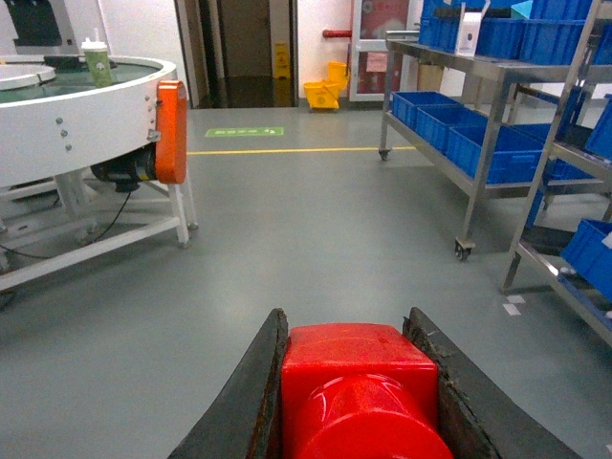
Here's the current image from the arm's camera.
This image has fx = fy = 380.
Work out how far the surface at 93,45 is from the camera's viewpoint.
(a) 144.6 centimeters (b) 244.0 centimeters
(a) 144.6 centimeters
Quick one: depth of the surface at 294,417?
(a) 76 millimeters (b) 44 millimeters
(a) 76 millimeters
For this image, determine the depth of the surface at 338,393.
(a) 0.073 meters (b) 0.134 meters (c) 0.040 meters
(a) 0.073 meters
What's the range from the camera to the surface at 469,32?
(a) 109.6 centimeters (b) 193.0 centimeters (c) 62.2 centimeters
(b) 193.0 centimeters
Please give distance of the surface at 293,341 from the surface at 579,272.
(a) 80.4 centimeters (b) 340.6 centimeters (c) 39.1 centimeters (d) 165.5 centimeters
(d) 165.5 centimeters
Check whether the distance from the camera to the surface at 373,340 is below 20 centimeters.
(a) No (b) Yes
(b) Yes
